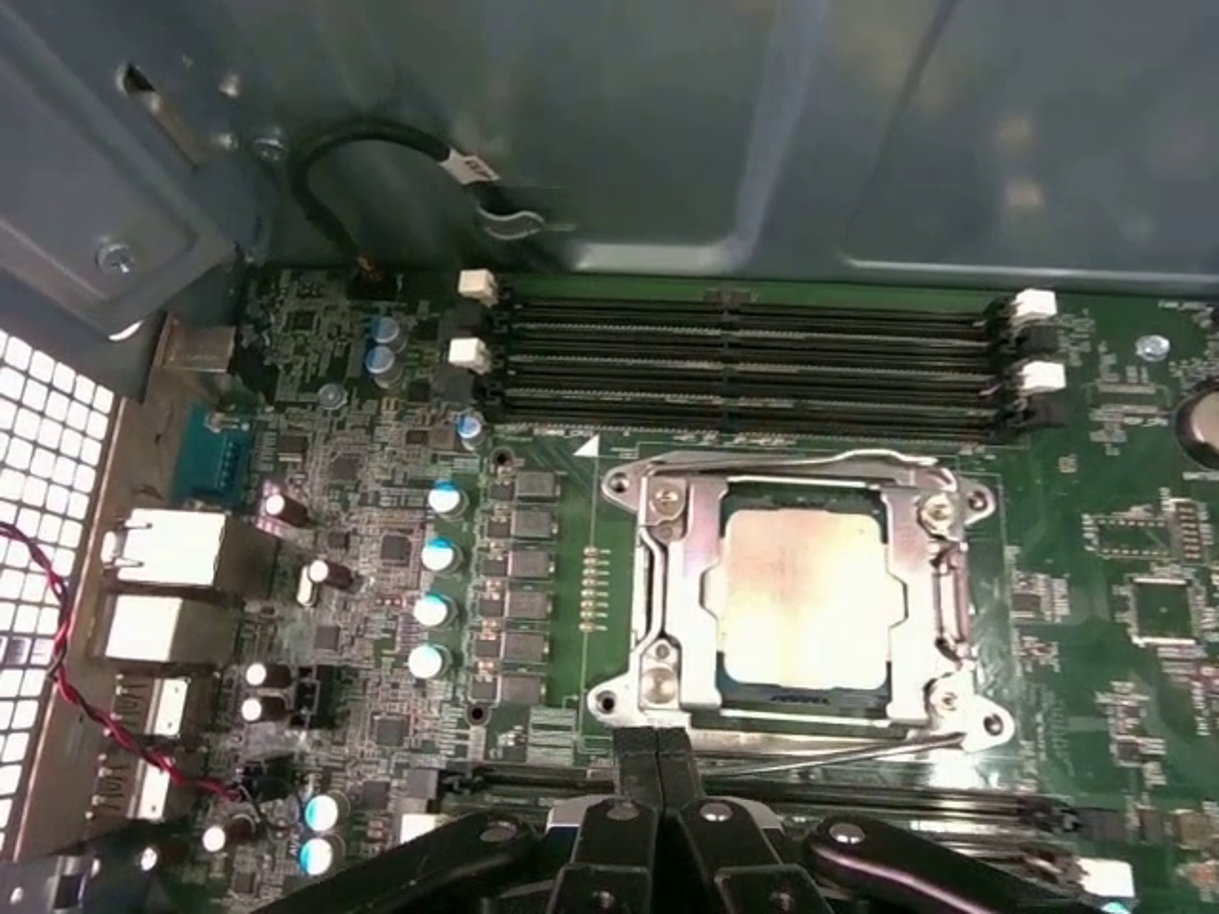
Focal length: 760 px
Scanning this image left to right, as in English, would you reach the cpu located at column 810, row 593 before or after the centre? After
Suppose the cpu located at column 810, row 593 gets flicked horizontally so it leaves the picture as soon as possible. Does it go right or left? Right
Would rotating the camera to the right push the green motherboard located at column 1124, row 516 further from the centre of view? No
